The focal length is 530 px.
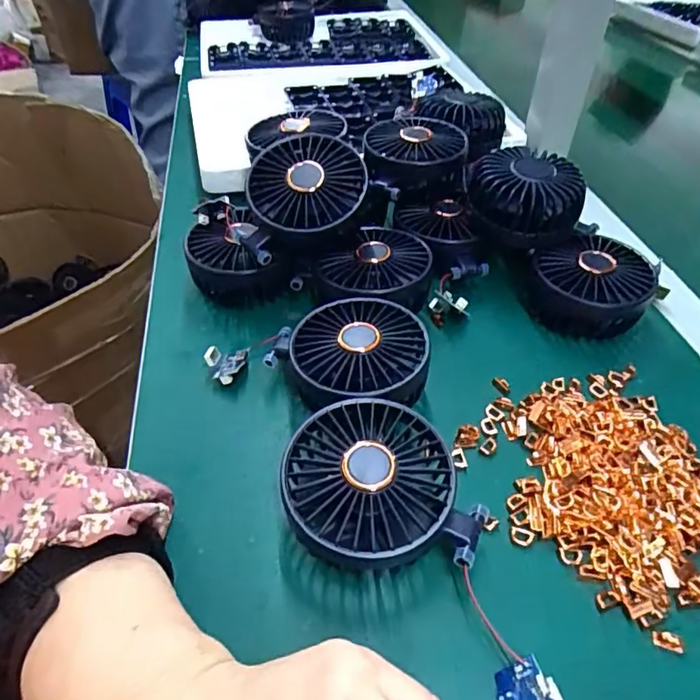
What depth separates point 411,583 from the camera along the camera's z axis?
0.28 metres

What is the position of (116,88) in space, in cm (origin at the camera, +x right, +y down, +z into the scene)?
(-86.0, -96.7, 195.6)

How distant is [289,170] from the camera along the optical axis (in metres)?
0.39

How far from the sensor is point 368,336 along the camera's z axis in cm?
32.9

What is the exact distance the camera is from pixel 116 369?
63.0 cm

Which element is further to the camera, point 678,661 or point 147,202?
point 147,202

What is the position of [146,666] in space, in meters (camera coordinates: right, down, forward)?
(-0.067, 0.105, 0.181)

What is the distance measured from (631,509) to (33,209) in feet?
4.45

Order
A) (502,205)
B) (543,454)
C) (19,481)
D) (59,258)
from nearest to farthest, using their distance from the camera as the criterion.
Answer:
(19,481) < (543,454) < (502,205) < (59,258)

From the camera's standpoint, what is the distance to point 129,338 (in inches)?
24.73

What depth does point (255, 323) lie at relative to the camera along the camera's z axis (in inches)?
16.35

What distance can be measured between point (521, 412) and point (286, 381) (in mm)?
158

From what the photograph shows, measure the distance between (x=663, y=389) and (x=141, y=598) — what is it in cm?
35.0

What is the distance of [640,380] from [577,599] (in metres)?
0.18

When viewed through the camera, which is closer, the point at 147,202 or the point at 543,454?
the point at 543,454

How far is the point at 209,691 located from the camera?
17.2cm

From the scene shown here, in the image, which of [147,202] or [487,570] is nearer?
[487,570]

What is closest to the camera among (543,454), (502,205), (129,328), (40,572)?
(40,572)

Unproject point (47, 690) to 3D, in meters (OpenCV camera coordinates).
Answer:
(-0.100, 0.112, 0.181)

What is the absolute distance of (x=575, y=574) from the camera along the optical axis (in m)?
0.28

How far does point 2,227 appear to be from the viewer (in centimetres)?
123.5

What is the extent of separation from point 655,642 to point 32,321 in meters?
0.59

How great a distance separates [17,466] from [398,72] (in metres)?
0.83
